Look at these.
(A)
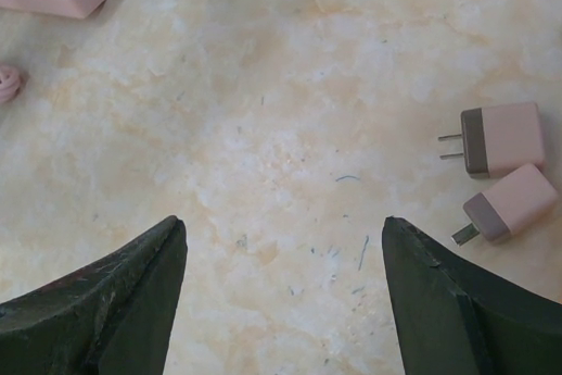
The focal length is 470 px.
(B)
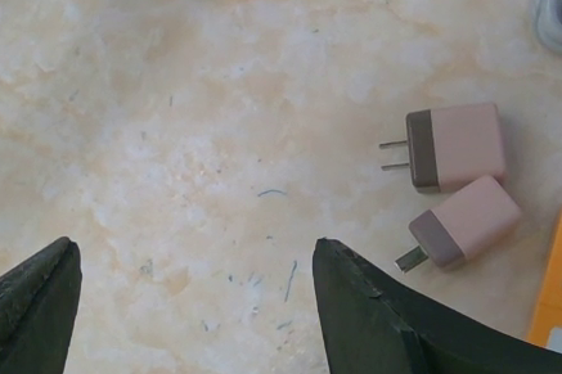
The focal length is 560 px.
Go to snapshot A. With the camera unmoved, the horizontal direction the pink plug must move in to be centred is left.
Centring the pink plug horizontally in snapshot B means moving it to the left.
